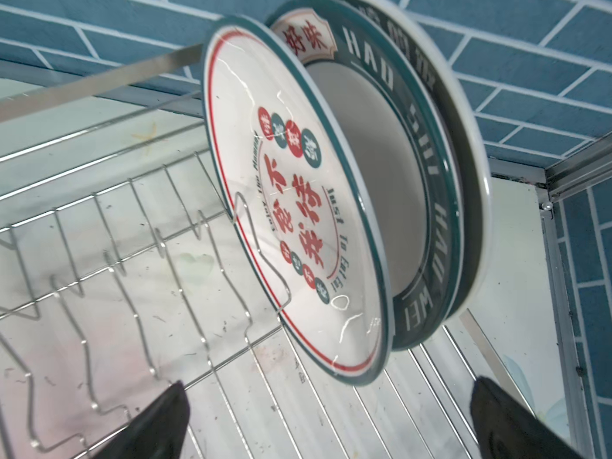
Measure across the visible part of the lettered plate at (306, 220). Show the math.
Real size ~ 18.0 cm
Edge pixels: (222, 19), (372, 380)
Size in the image = sqrt((372 - 222)**2 + (380 - 19)**2) = 391 px
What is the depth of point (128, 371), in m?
0.242
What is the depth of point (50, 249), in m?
0.256
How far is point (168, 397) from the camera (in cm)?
8.7
